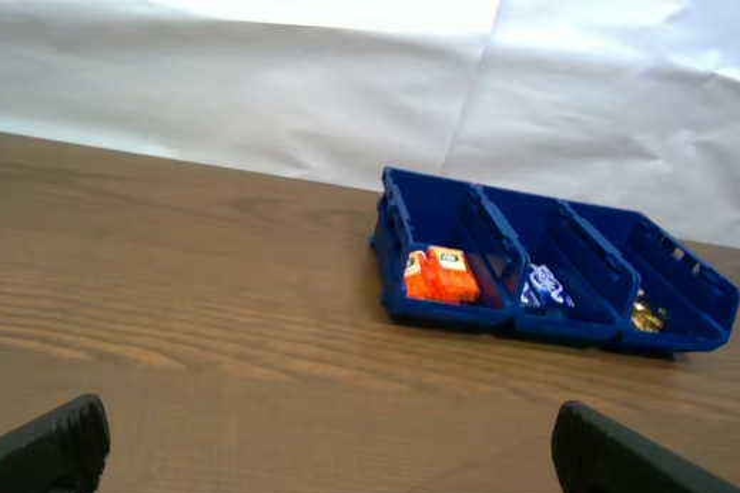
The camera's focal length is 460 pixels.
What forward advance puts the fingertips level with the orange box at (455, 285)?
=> That'd be 28.1 cm.
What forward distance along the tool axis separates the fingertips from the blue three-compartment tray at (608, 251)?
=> The blue three-compartment tray is 30.9 cm ahead.
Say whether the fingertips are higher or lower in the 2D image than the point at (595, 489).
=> The fingertips are higher in the 2D image.
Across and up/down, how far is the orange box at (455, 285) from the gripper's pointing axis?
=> The gripper should go 9.8 cm right and 12.5 cm down.
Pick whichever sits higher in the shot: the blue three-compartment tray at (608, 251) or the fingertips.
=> The blue three-compartment tray at (608, 251) is higher in the shot.
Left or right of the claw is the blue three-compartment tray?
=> Pretty sure it's right.
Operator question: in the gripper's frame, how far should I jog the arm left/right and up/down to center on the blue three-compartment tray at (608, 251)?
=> Shift 23.3 cm right and 10.1 cm down.
